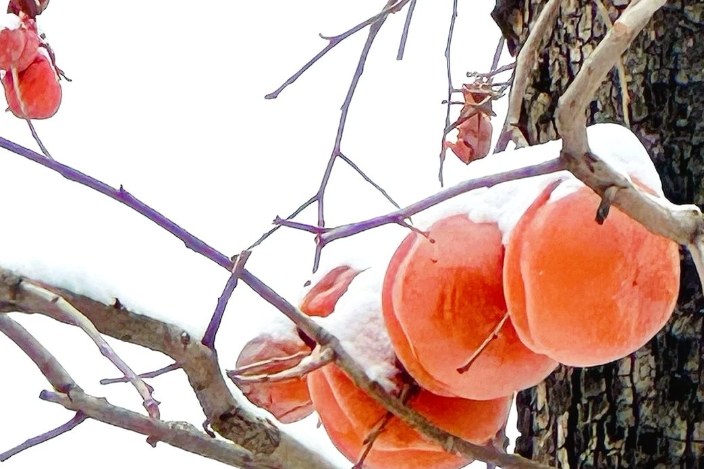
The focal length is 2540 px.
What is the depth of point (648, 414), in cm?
105.5
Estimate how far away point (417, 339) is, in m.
0.907
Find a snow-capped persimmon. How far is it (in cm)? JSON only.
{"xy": [395, 433], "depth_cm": 94.1}
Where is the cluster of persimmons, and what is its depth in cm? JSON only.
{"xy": [468, 321], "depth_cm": 91.0}
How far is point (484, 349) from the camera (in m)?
0.912
